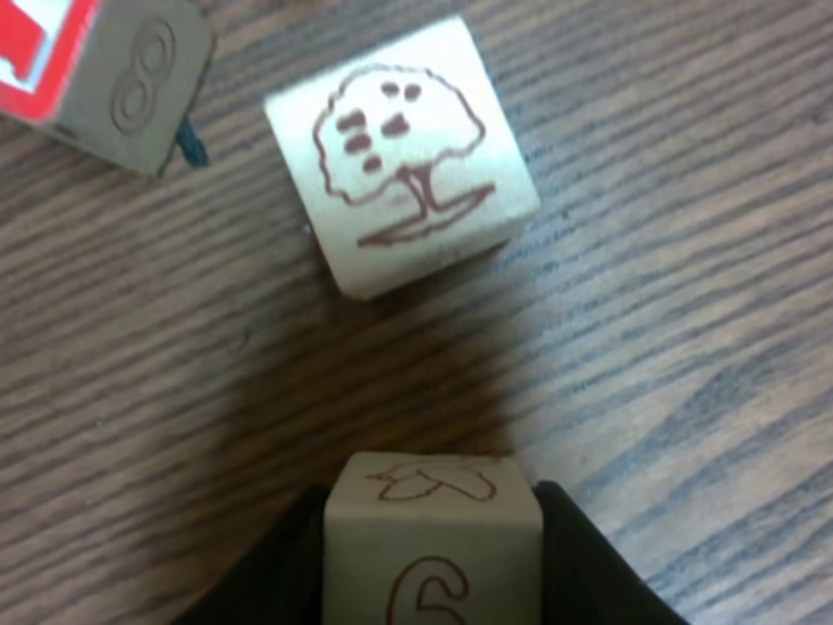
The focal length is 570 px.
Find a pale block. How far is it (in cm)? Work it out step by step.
Position in the image: (391, 127)
Edges: (304, 203), (504, 118)
Apparent span = sqrt((504 - 304)^2 + (203 - 118)^2) = 217 px
Actual span: about 2.9 cm
Depth = focal length * actual span / apparent span = 570 * 2.9 / 217 = 7.6 cm
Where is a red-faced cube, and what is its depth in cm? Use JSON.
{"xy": [85, 66], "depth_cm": 7.8}
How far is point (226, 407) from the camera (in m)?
0.107
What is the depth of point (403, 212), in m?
0.076
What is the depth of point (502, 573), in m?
0.075
